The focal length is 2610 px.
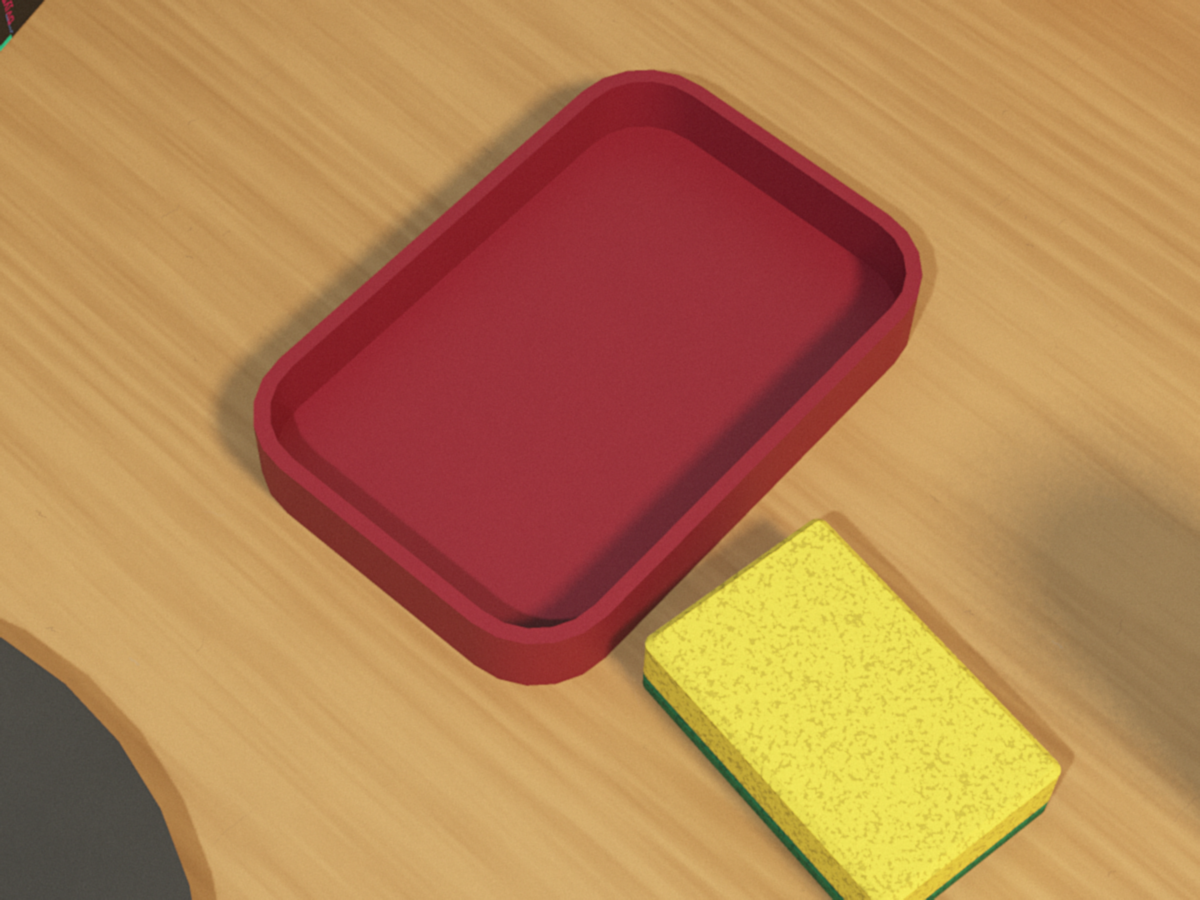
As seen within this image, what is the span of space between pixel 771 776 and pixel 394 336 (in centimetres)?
17.1

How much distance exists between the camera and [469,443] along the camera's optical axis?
0.696m

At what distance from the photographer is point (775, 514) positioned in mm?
690

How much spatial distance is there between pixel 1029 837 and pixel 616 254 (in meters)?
0.200

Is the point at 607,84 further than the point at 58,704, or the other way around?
the point at 607,84

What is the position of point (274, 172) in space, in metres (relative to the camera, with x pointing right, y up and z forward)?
(-0.093, 0.079, 0.745)

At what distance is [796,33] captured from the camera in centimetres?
77.5

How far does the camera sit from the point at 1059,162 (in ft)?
2.468

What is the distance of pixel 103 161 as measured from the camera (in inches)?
29.38

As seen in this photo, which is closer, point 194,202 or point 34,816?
point 34,816

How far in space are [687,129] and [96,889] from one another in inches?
10.83

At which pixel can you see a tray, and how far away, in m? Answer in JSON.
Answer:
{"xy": [586, 373], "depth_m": 0.708}

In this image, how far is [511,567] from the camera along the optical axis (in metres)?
0.677

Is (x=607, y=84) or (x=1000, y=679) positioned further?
(x=607, y=84)

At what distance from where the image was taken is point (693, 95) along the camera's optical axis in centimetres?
73.3

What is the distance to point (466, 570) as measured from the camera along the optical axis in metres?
0.676

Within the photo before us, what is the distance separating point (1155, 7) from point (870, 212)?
13.5 cm

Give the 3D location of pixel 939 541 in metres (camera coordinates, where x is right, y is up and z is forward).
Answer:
(0.089, -0.024, 0.687)
